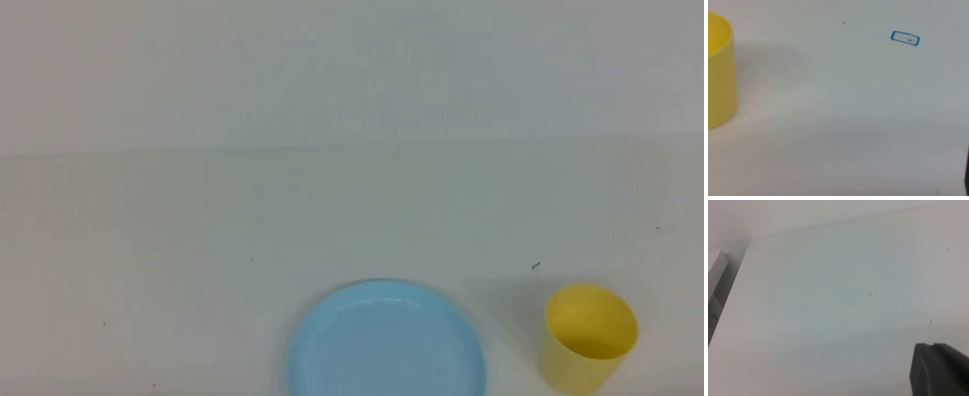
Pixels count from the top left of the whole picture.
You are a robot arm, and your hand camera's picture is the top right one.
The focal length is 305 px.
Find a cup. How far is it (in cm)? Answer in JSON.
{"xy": [718, 71], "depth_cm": 24.4}
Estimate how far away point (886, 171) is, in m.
0.272
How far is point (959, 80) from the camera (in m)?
0.371
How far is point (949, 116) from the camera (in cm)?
32.8
